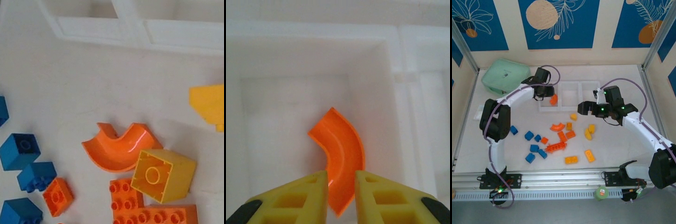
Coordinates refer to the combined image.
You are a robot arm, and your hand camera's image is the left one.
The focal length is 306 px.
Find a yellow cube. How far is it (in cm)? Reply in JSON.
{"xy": [163, 175], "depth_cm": 23.1}
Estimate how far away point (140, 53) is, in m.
0.307
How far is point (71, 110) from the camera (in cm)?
36.0
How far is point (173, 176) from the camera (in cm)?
22.6
